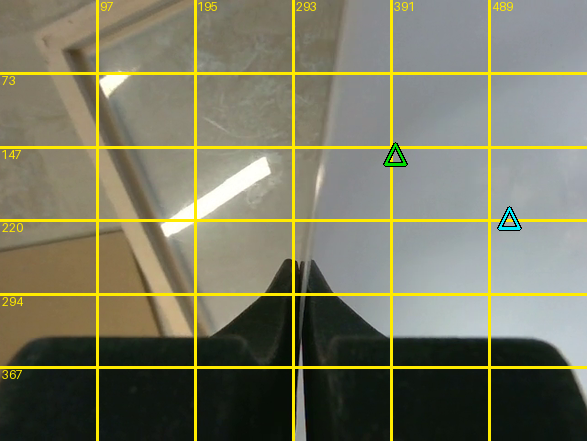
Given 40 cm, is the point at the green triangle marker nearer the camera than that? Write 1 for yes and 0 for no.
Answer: 1
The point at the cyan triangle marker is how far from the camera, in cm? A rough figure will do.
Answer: 24 cm.
